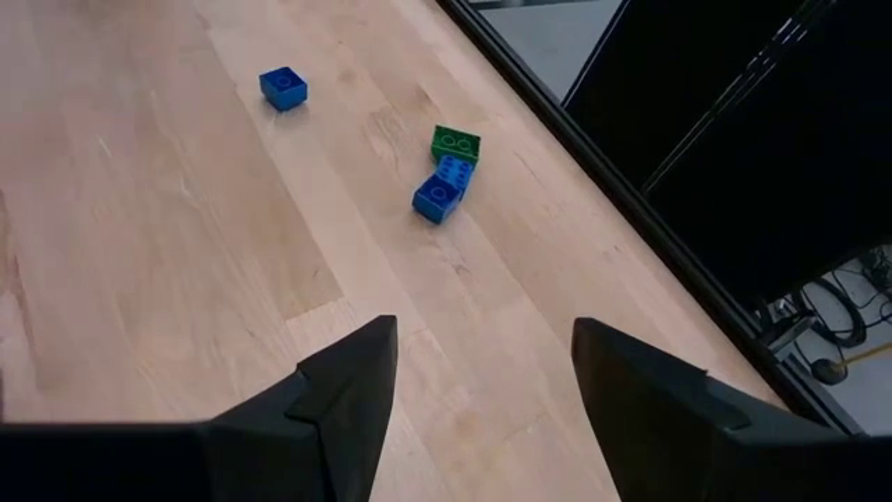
How wide is the blue block @ (283, 85) where the fingers would close on it?
(A) 7 cm
(B) 26 cm
(C) 13 cm
(D) 4 cm
D

How far from the camera would you say the blue block @ (283, 85) is?
(A) 67 cm
(B) 43 cm
(C) 17 cm
(D) 27 cm
B

